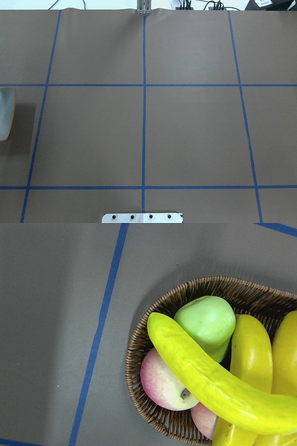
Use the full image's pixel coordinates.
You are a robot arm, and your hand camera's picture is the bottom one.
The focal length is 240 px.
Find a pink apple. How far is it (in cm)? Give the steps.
Position in the image: (162, 382)
Edges: (142, 362), (183, 410)
Span in the image = √((183 - 142)² + (410 - 362)²) = 63 px
Real span ≈ 7.4 cm
Depth = focal length × real span / span in the image = 240 × 7.4 / 63 = 28.2 cm
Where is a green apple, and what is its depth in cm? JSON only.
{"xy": [206, 319], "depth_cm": 26.8}
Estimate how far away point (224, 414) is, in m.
0.22
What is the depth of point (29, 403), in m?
0.35
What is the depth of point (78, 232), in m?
0.31
